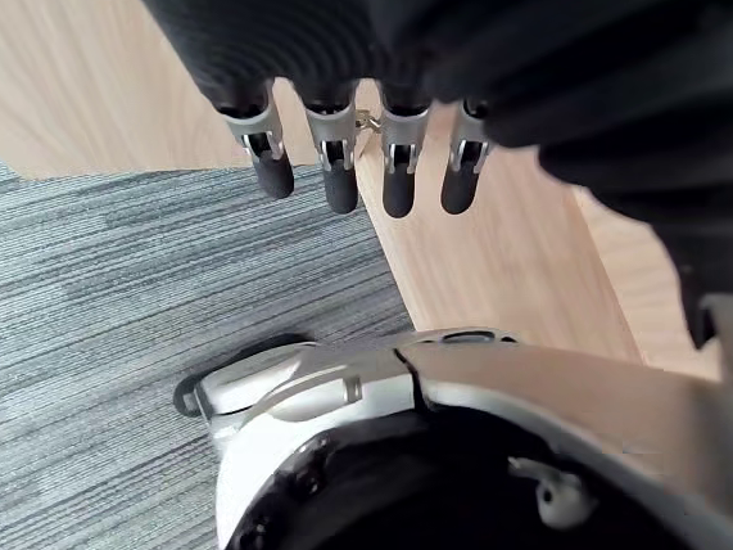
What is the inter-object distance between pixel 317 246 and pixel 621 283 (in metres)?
0.53

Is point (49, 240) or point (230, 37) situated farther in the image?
point (49, 240)

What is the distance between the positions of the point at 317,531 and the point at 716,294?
7.8 cm

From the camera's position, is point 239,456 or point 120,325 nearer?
point 239,456

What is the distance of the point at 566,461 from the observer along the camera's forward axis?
71mm

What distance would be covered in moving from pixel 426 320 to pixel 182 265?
369 mm

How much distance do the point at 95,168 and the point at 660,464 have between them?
0.59m

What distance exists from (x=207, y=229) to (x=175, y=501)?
1.215ft

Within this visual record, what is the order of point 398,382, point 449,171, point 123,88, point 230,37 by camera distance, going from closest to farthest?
point 230,37 < point 398,382 < point 449,171 < point 123,88

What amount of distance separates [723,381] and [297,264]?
0.57 metres

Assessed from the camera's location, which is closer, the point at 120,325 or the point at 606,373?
the point at 606,373

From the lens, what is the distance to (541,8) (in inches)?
1.55

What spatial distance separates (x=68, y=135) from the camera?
1.361 ft

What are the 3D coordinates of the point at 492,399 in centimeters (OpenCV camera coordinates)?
(2.7, 2.6, 8.1)

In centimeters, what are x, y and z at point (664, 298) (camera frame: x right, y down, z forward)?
(48.2, 3.8, 60.2)

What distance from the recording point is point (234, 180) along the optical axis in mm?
609

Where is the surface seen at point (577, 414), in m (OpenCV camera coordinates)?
(0.041, 0.027, 0.073)

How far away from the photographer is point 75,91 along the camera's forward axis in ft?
1.15

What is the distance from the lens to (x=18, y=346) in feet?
1.68

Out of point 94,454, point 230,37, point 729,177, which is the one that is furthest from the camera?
point 94,454

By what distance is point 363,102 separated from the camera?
17.72 inches

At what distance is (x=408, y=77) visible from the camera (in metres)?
0.07

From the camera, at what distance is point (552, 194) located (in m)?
0.68
